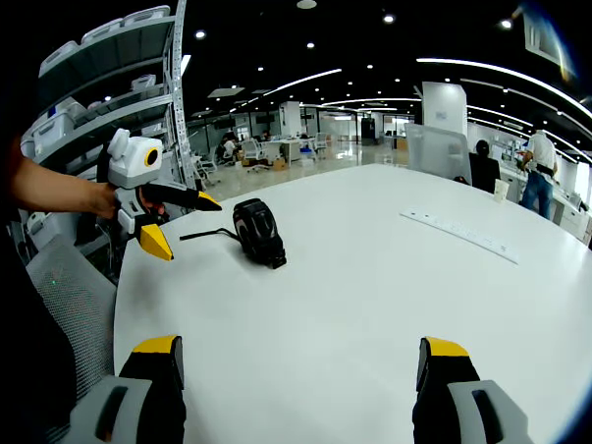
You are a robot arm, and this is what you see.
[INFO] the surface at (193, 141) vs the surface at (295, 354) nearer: surface at (295, 354)
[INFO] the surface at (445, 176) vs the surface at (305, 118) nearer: surface at (445, 176)
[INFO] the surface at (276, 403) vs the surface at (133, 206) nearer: surface at (276, 403)
